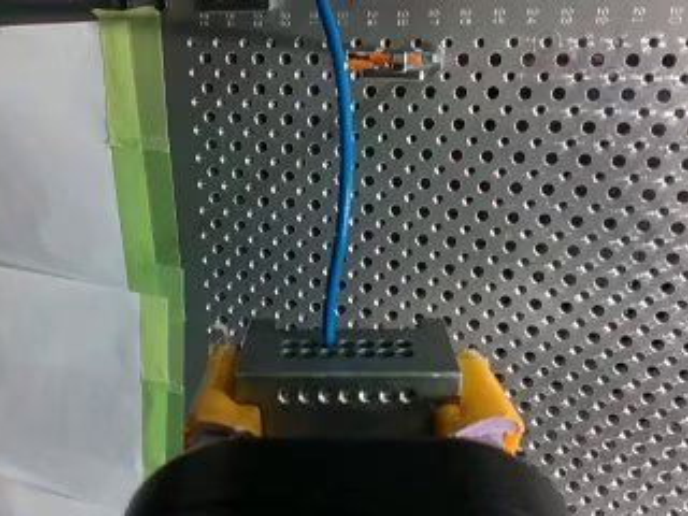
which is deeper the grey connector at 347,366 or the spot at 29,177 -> spot at 29,177
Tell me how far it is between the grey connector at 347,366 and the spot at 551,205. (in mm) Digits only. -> 336
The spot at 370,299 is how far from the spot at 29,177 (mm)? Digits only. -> 301
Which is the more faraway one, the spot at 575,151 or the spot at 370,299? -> spot at 370,299
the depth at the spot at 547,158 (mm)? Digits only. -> 424
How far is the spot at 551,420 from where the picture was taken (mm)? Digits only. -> 472
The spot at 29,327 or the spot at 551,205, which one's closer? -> spot at 551,205
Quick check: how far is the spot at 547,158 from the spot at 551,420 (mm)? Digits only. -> 190
